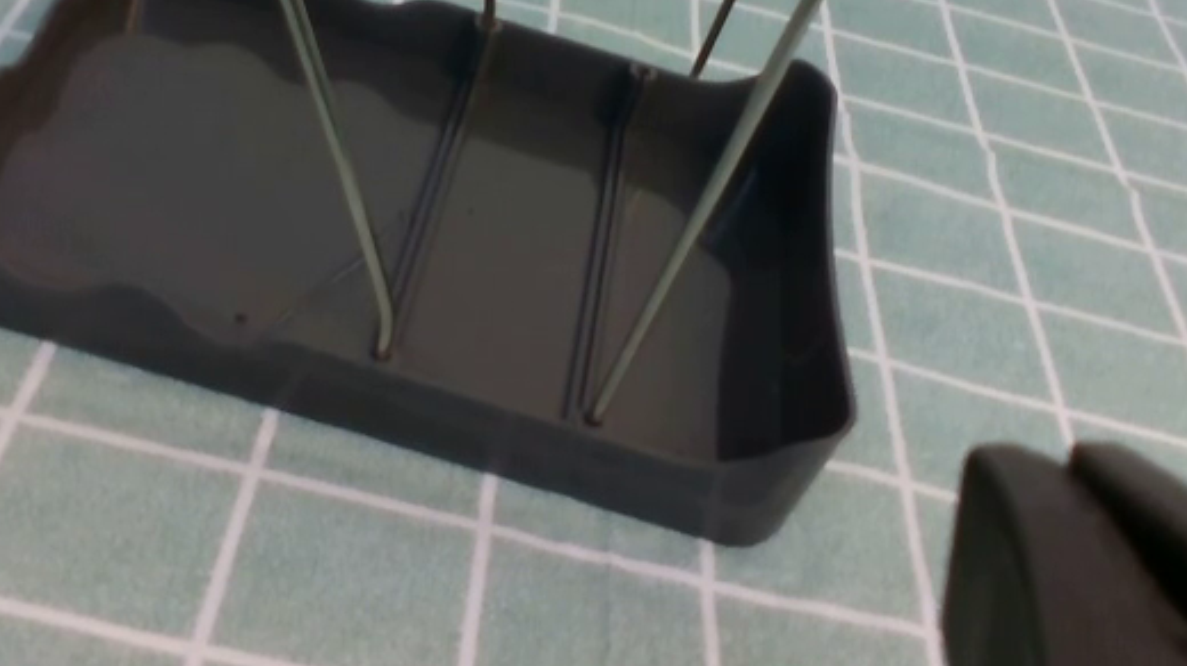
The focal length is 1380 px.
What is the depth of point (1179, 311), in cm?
47.8
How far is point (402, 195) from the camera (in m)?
0.414
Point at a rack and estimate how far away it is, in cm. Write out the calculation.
Pixel: (167, 147)
Opposite edges: (45, 20), (832, 90)
Apparent size = √((832 - 45)² + (90 - 20)²) = 790 px
Physical size ≈ 24.5 cm
Distance = focal length × physical size / apparent size = 1380 × 24.5 / 790 = 42.8 cm
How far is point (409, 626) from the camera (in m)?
0.297
